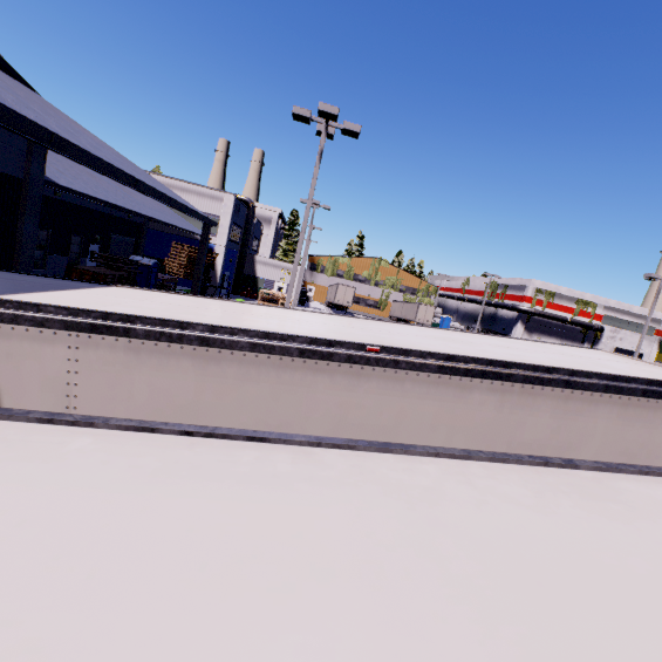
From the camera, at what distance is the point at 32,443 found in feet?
4.15

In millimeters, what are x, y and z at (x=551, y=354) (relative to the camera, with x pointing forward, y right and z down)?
(5258, 3175, 338)

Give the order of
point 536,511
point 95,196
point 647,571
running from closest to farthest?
1. point 647,571
2. point 536,511
3. point 95,196

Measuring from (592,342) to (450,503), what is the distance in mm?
64977

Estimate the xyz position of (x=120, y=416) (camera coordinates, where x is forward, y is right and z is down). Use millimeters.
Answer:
(3807, -2084, 850)

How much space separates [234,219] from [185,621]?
42097 mm

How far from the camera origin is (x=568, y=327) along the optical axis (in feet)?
174

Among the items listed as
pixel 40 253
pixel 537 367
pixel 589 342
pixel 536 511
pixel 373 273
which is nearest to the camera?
pixel 536 511

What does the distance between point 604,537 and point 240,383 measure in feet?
10.6

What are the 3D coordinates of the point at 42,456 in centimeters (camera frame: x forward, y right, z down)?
(120, -89, 39)

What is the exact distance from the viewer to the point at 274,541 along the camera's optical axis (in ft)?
3.10

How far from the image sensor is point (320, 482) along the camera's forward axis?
1.24m

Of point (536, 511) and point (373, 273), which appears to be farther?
point (373, 273)

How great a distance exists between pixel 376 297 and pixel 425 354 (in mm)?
64983

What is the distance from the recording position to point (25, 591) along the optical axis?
0.74m

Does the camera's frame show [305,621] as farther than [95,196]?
No

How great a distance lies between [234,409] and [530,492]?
306 centimetres

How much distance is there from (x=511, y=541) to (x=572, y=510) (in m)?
0.38

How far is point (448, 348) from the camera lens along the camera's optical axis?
4460 mm

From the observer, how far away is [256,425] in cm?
391

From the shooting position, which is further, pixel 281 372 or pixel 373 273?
pixel 373 273

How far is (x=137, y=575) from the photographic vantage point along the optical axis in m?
0.80

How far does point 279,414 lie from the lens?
154 inches
